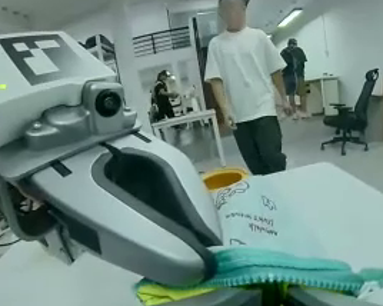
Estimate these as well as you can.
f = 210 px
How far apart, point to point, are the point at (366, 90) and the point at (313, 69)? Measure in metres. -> Around 2.50 metres
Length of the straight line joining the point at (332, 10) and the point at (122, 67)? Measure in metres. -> Around 3.86 metres
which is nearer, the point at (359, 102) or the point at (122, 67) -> The point at (359, 102)
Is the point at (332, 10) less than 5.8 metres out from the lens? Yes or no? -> Yes
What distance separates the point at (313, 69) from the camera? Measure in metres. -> Around 4.32 metres
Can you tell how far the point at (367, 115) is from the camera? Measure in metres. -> Around 2.40 metres
